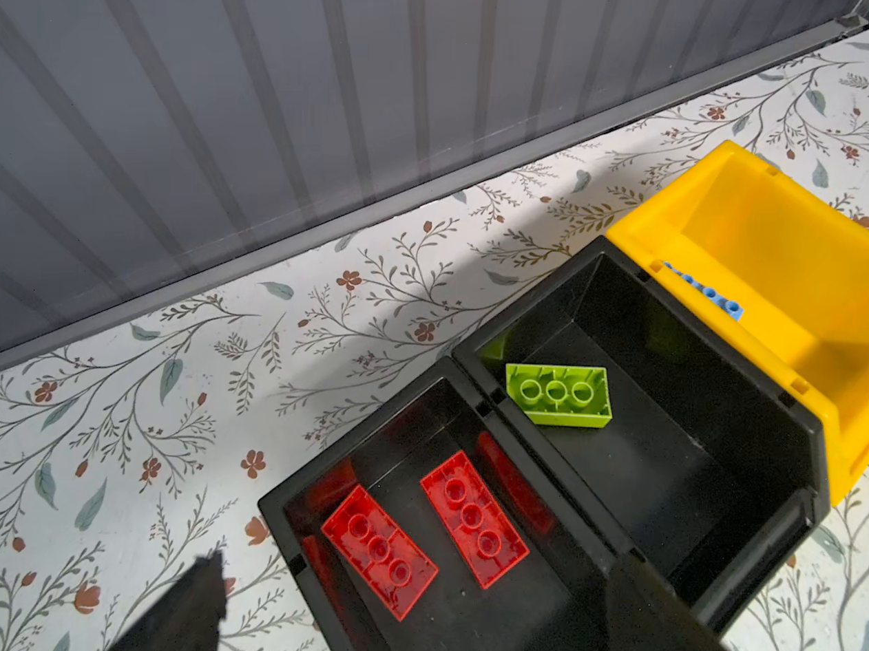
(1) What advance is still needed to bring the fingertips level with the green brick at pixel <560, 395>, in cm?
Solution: 18.3 cm
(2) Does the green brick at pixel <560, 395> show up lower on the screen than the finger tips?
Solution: No
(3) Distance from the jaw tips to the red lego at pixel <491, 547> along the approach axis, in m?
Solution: 0.117 m
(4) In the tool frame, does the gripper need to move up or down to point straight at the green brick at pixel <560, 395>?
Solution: Down
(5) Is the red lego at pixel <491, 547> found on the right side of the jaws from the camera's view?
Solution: Yes
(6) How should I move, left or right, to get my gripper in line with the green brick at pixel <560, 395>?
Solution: Right
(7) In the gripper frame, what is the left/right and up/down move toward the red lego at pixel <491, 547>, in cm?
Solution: 4.6 cm right, 13.9 cm down
